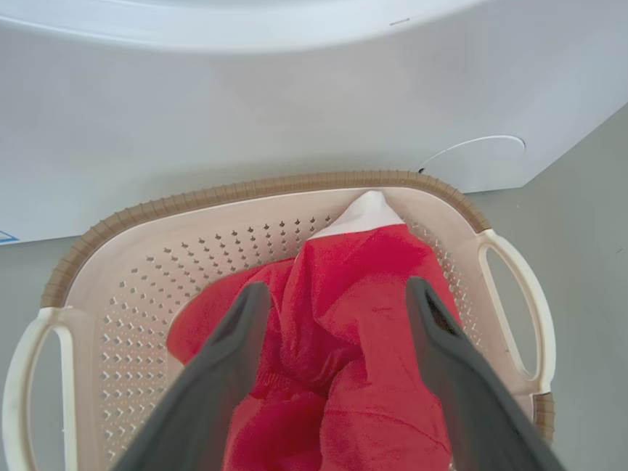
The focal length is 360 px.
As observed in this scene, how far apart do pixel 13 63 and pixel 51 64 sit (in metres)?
0.015

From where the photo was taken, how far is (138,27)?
0.540 feet

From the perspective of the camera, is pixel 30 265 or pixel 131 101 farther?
pixel 30 265

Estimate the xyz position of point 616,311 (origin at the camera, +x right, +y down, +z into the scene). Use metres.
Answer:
(0.337, 0.086, 0.363)

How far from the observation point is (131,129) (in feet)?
0.708

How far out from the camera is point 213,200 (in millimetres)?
241

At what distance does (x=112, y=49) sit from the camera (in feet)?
0.543

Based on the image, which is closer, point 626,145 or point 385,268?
point 385,268

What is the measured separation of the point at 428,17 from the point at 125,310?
27.1 cm

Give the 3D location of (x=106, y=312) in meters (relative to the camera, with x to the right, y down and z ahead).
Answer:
(-0.139, 0.052, 0.251)

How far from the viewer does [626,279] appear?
37.7 centimetres

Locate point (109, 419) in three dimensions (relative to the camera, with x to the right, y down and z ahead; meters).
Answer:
(-0.128, 0.116, 0.233)

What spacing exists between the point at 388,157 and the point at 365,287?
4.84 inches

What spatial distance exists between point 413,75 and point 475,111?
0.076 m

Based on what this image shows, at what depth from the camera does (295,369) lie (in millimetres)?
237

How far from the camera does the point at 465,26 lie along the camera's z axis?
17.6cm

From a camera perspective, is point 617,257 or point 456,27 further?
point 617,257

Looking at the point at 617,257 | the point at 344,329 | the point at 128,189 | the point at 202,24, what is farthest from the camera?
the point at 617,257

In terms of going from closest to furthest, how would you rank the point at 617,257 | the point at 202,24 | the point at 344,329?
the point at 202,24
the point at 344,329
the point at 617,257

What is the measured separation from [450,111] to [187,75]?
0.571ft

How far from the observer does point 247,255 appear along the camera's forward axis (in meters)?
0.314

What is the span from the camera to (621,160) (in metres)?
0.433

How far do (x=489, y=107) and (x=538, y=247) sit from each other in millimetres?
215
